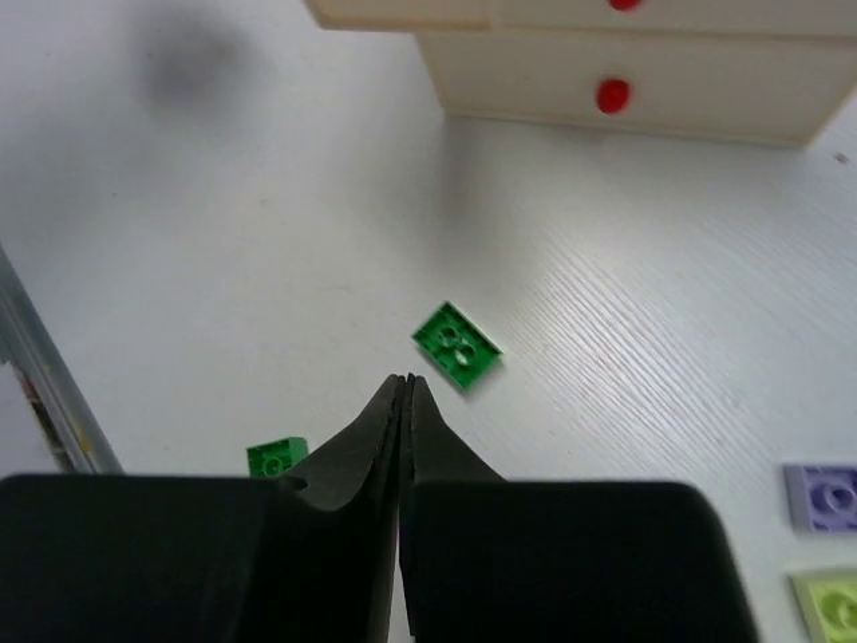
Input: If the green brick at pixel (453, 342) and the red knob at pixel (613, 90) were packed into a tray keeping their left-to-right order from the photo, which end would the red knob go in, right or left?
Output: right
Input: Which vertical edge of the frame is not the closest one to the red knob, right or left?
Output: left
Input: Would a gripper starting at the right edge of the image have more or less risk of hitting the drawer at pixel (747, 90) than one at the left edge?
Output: more
